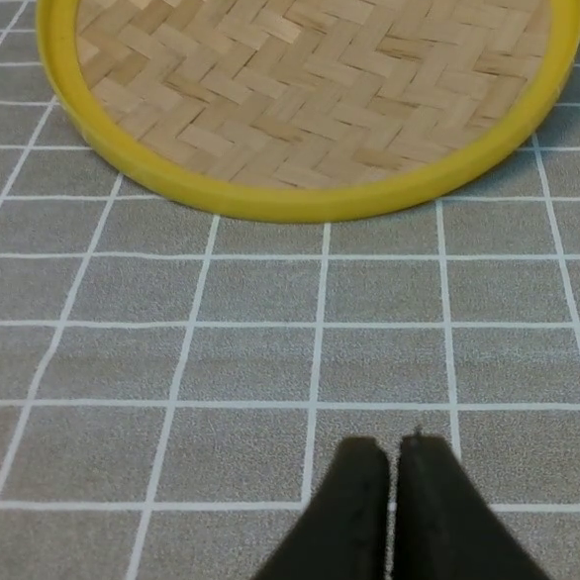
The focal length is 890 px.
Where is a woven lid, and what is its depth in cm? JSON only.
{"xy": [311, 60], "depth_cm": 43.6}
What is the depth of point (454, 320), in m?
0.328
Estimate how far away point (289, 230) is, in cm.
36.6
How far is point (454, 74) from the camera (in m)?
0.424
